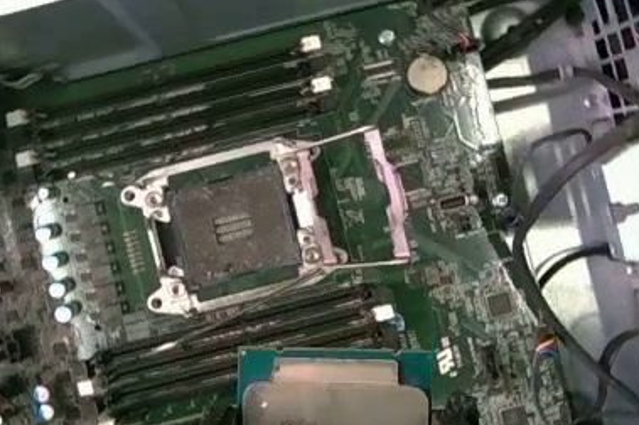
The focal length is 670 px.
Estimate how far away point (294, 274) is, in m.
0.338
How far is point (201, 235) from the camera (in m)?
0.338
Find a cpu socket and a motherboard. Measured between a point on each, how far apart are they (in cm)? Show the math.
Cpu socket: at (238, 230), depth: about 33.8 cm
Motherboard: at (284, 188), depth: about 33.7 cm
Gap across the image: about 3.1 cm
Depth gap = 33.8 - 33.7 = 0.1 cm
Straight-line distance = sqrt(gap across the image^2 + depth gap^2) = sqrt(3.1^2 + 0.1^2) = 3.1 cm
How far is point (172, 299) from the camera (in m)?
0.336
